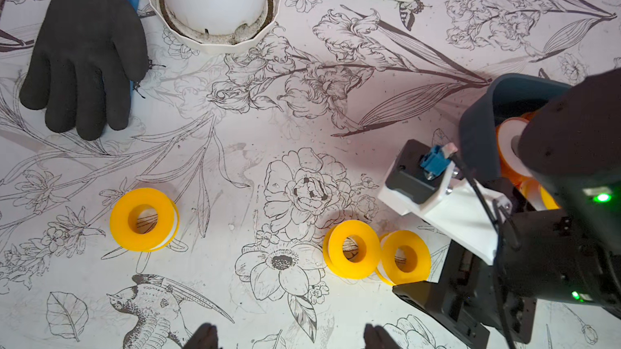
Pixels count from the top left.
[request] Suppose a hand presses on the camera-view left side of the glove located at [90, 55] and shoves it sideways; will the glove go toward the gripper or away from the gripper?
[reply] toward the gripper
[request] Suppose the arm on whichever side of the frame is closer handles the roll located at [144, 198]. Is that the right-side arm?
[reply] no
[request] If the camera had to dodge the glove, which way should it dodge, right or left?
[reply] right
